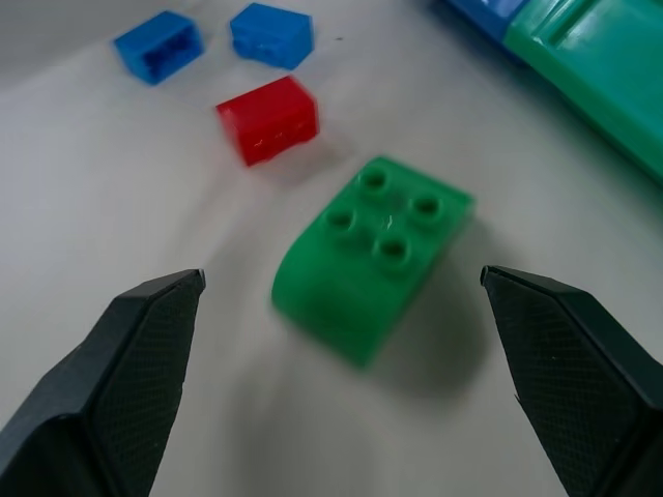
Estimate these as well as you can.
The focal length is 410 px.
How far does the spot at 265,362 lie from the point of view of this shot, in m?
About 0.109 metres from the camera.
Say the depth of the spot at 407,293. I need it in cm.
It's roughly 9.6 centimetres from the lens.
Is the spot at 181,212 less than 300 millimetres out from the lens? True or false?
True.
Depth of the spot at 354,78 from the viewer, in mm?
175 millimetres, roughly.
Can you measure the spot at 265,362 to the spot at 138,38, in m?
Roughly 0.152 metres in a straight line.
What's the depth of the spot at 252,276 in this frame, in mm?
The spot at 252,276 sits about 123 millimetres away.
